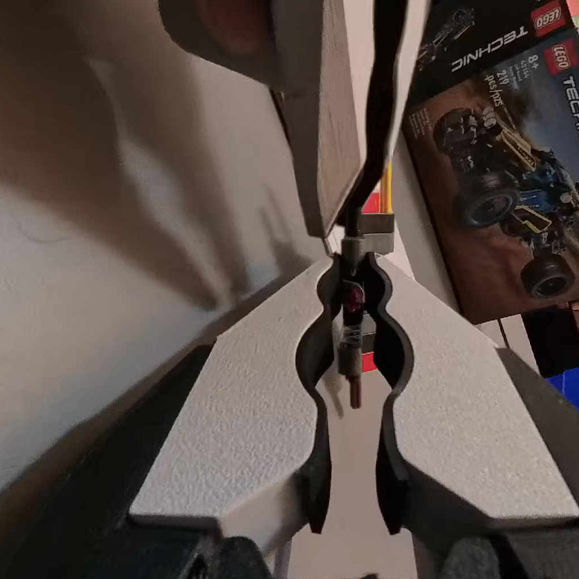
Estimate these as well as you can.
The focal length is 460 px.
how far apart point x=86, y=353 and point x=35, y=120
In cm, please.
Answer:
Somewhere around 5.8 cm.
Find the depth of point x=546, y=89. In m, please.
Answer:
The camera is 0.318 m from point x=546, y=89.
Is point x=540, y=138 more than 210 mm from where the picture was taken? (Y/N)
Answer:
Y
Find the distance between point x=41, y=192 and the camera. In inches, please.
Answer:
I'd say 4.7 in.
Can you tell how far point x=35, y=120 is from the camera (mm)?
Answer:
Its depth is about 123 mm.
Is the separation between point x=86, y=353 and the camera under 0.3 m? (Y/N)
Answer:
Y
